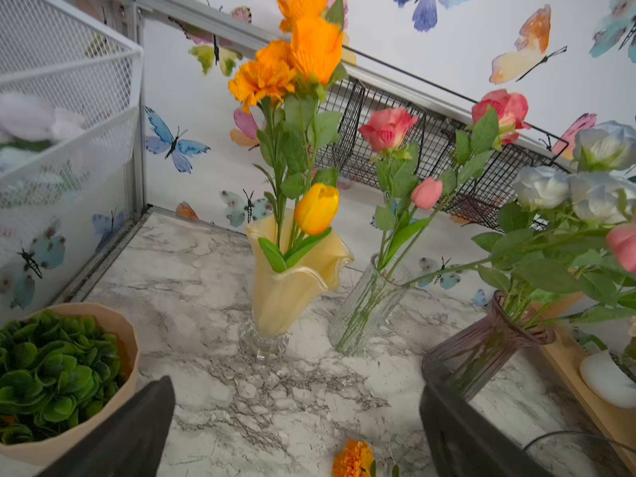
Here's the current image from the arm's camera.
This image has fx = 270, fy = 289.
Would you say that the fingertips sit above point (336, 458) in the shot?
Yes.

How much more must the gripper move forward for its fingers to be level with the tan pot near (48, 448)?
Close to 7.2 centimeters.

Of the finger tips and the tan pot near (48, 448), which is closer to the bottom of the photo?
The tan pot near (48, 448) is closer to the bottom edge than the finger tips.

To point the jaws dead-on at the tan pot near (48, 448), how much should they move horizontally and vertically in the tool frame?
Move 22.0 centimeters to the left and 17.1 centimeters down.

